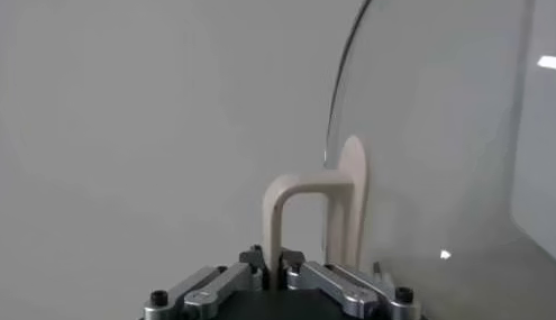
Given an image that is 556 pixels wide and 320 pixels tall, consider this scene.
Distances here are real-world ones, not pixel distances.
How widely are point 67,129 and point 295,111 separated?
0.413m

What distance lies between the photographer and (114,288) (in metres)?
0.746

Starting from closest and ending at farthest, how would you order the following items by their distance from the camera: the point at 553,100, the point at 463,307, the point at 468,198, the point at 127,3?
the point at 553,100 < the point at 127,3 < the point at 468,198 < the point at 463,307

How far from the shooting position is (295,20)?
0.564 m

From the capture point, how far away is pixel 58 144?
654 millimetres

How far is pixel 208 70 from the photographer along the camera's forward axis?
0.596m

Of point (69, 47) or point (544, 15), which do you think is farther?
point (69, 47)

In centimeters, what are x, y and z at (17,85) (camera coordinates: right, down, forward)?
(-46.6, -13.3, 62.5)

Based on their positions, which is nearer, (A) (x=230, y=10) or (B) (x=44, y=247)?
(A) (x=230, y=10)

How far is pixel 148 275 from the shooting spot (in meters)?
0.730

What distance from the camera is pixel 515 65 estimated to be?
0.563 meters

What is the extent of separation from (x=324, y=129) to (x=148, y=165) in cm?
31.8

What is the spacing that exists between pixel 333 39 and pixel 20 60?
0.532 meters

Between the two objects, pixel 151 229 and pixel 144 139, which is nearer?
pixel 144 139

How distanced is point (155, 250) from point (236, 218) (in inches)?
7.25

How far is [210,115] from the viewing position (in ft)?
2.030

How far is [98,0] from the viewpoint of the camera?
57.4 centimetres

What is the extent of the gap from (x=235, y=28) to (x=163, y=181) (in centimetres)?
29.6

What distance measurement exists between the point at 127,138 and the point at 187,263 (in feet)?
0.879

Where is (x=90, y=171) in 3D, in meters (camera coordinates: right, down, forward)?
(-0.353, 0.021, 0.667)

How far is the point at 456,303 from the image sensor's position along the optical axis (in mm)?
692

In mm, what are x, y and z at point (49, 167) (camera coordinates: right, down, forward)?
(-435, 15, 670)

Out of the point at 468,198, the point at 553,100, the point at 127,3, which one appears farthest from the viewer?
the point at 468,198
